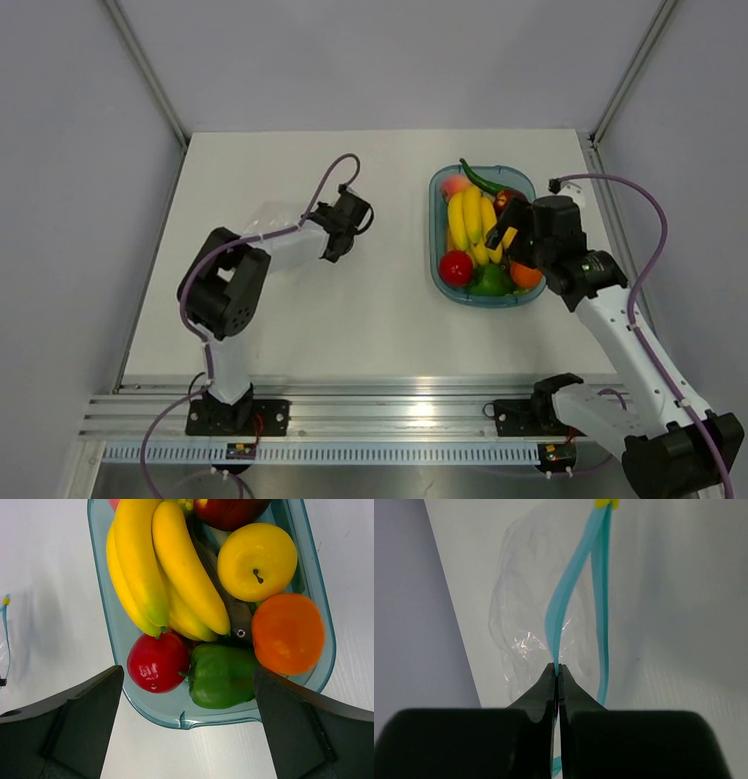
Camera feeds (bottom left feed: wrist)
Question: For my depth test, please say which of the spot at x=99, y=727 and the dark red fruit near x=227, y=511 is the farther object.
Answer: The dark red fruit near x=227, y=511

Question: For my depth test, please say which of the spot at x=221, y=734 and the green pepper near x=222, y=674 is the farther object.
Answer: The spot at x=221, y=734

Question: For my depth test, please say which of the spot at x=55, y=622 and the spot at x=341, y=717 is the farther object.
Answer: The spot at x=55, y=622

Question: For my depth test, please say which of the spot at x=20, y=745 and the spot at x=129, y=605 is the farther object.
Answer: The spot at x=129, y=605

